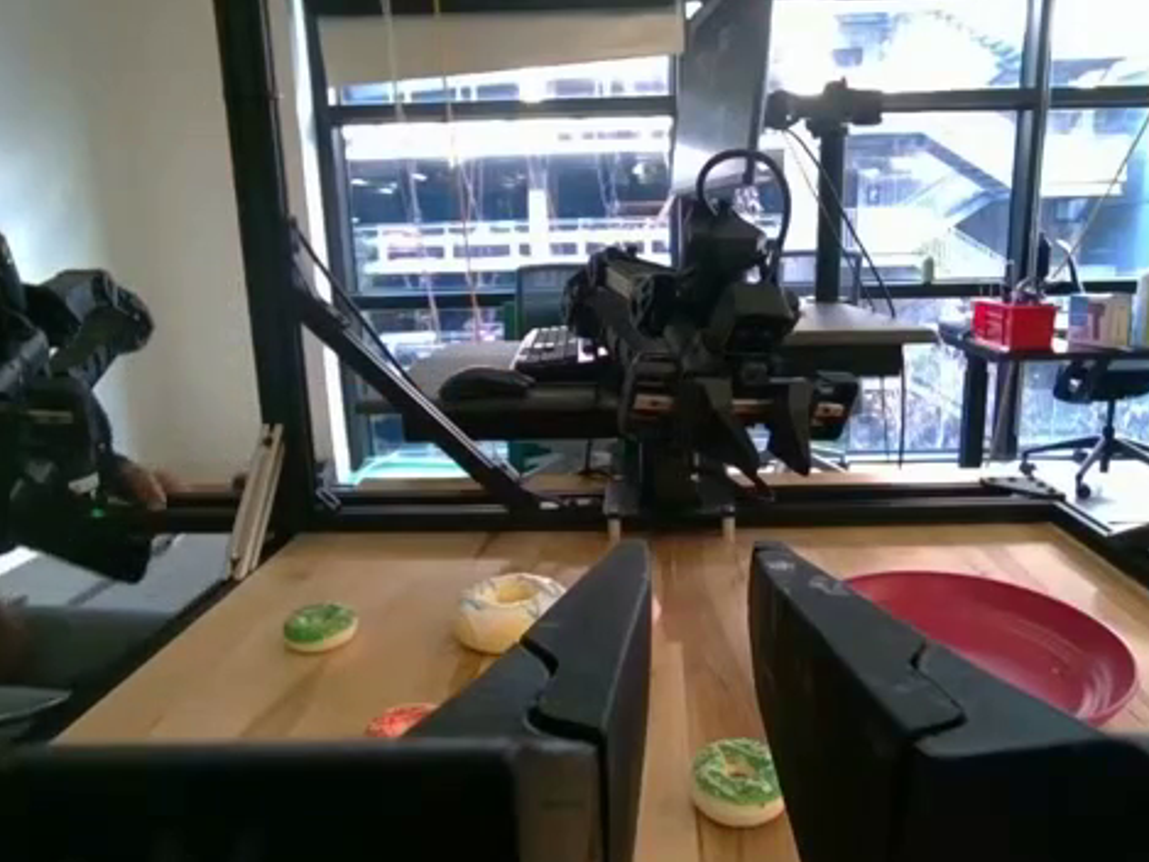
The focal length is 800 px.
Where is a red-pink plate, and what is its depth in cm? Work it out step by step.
Pixel: (1035, 640)
Endpoints: (896, 573), (1135, 692)
Span in the image = sqrt((1135 - 896)**2 + (692 - 573)**2) = 267 px
Actual span ~ 17.7 cm
Distance = focal length * actual span / span in the image = 800 * 17.7 / 267 = 53.0 cm
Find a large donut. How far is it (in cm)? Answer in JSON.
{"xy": [505, 603], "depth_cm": 55.7}
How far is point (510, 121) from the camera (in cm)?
319.7
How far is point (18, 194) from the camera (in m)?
2.437
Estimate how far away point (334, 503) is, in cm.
76.4
